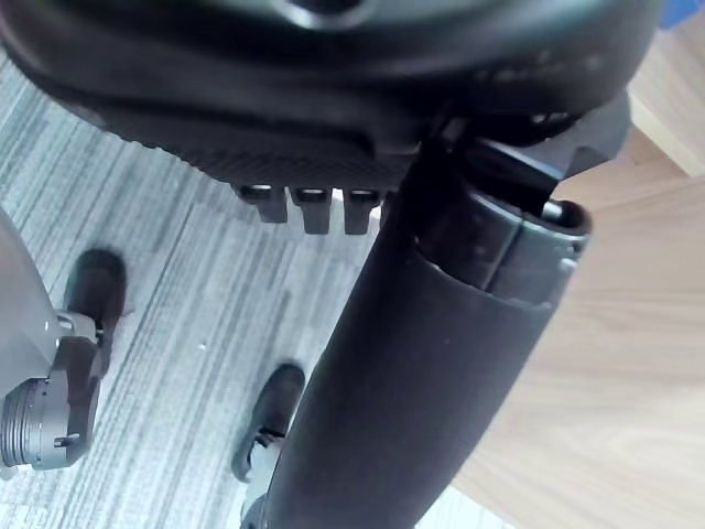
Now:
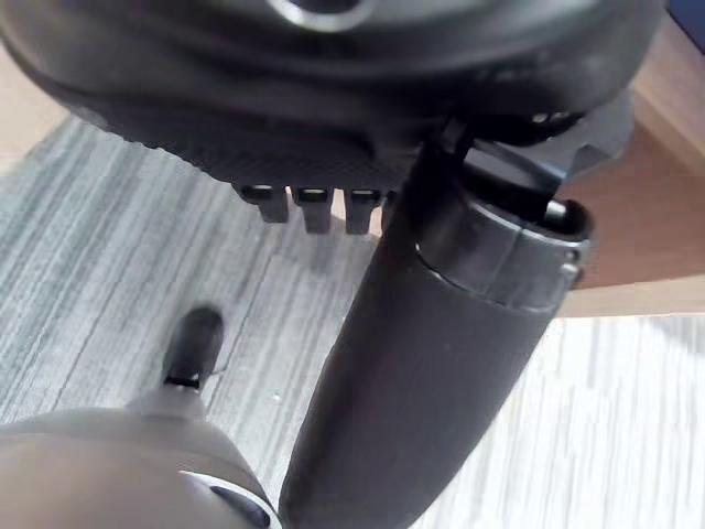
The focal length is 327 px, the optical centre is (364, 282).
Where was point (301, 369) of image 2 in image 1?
[229, 320]
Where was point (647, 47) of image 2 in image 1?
on the gripper
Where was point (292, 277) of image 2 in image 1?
[217, 226]
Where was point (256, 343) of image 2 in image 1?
[178, 292]
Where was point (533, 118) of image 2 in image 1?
on the gripper
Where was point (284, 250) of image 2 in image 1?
[208, 198]
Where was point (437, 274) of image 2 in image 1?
moved
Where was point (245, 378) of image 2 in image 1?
[167, 328]
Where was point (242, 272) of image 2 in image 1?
[161, 219]
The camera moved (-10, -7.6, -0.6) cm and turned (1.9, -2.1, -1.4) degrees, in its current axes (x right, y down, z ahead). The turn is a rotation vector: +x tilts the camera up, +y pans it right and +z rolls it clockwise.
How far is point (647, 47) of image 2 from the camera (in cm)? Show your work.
Match in image 1: it moves with the camera, so can't triangulate
Estimated depth ≈ 4.3 cm
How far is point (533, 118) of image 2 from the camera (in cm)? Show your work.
Match in image 1: it moves with the camera, so can't triangulate
Estimated depth ≈ 4.8 cm
